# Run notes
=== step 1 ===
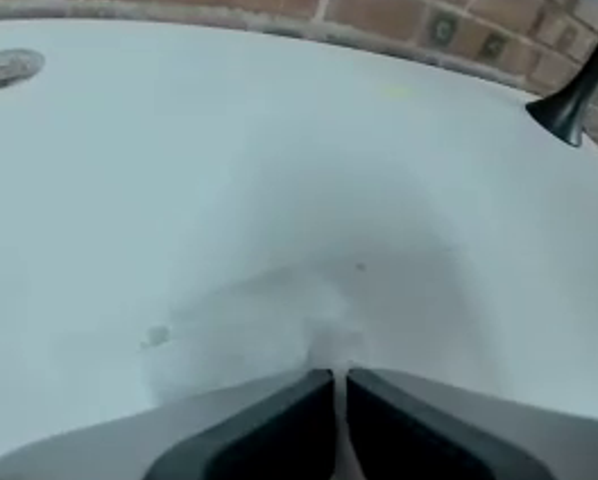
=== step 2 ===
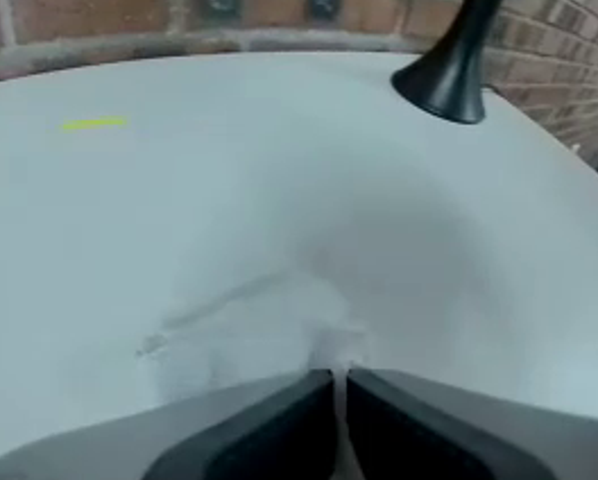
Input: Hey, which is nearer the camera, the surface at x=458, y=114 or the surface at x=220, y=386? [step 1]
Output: surface at x=220, y=386
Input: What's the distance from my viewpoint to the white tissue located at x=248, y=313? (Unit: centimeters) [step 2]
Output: 13.1
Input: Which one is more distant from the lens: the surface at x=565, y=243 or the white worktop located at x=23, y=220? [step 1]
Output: surface at x=565, y=243
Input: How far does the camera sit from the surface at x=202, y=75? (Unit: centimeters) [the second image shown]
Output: 23.6
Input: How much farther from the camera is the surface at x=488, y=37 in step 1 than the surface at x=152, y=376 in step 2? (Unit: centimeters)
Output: 24.0
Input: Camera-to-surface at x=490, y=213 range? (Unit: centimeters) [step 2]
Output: 19.6
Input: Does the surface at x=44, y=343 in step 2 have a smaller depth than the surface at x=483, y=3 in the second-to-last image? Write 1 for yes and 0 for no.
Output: 1
